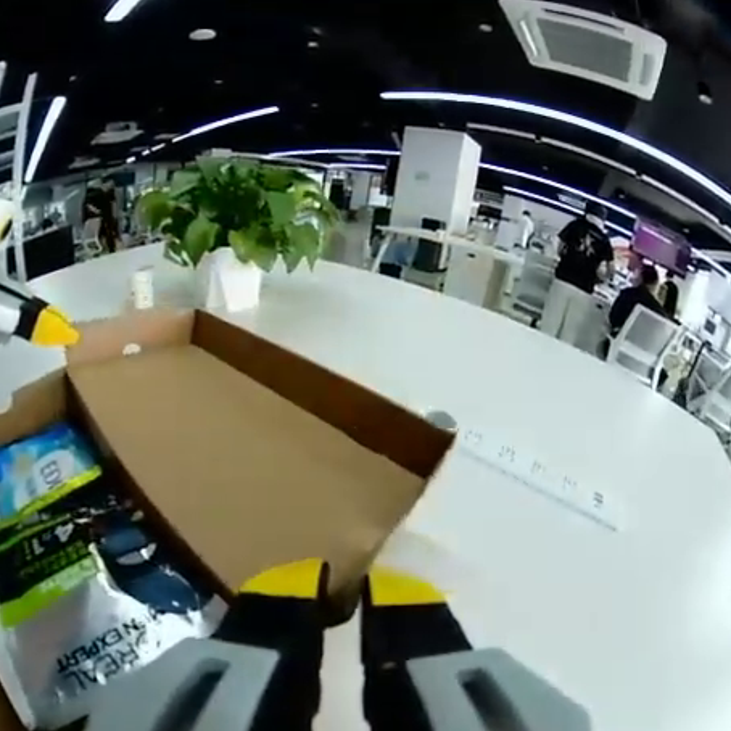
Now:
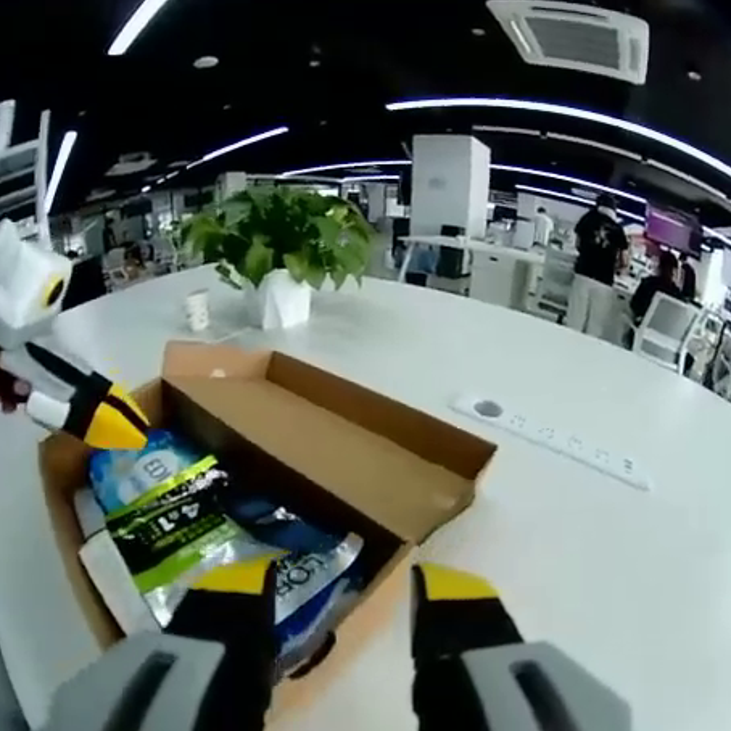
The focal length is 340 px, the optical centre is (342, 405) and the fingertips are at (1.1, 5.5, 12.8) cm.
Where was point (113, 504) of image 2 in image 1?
[7, 510]
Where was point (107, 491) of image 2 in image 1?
[4, 494]
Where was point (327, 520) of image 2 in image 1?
[196, 571]
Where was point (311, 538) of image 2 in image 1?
[173, 592]
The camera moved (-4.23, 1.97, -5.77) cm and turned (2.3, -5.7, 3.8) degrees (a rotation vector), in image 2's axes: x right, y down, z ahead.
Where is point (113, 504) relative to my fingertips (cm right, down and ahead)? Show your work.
In image 1: (7, 510)
Lens distortion: too large to triangulate
Estimated depth ≈ 23.5 cm
Right of the camera ≈ -19.7 cm
Down from the camera ≈ 8.6 cm
Offset = (right, down, depth) - fingertips = (-19.7, 8.6, 23.5) - (1.1, 5.5, 12.8) = (-20.8, 3.1, 10.7) cm
Would closing now pinch that exact spot? no
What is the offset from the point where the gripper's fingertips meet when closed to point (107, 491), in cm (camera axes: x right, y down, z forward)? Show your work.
In image 1: (4, 494)
Lens distortion: too large to triangulate
Estimated depth ≈ 24.4 cm
Right of the camera ≈ -21.1 cm
Down from the camera ≈ 7.8 cm
Offset = (right, down, depth) - fingertips = (-21.1, 7.8, 24.4) - (1.1, 5.5, 12.8) = (-22.2, 2.3, 11.6) cm
Would closing now pinch that exact spot? no
